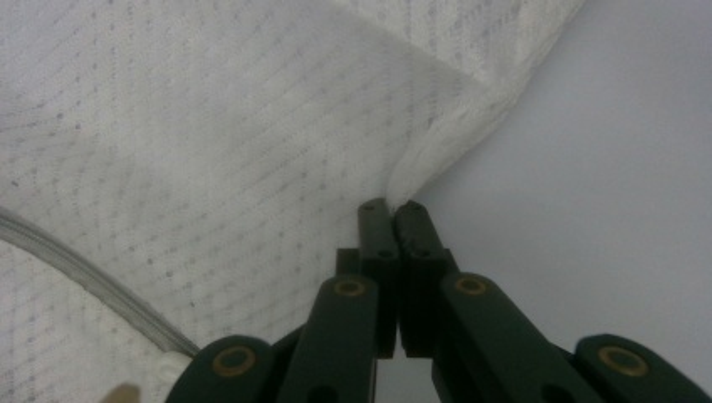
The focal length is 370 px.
Locate the zipper and estimate the distance from the camera (cm). Don't guess: give n/a if it isn't shown.
86,279, 14.6 cm
From the camera, how far is the spot at pixel 620,222?
about 12.6 cm
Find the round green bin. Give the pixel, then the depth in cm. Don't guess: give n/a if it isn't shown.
n/a
How far is the spot at pixel 536,222 from where the picture was taken?
about 12.9 cm
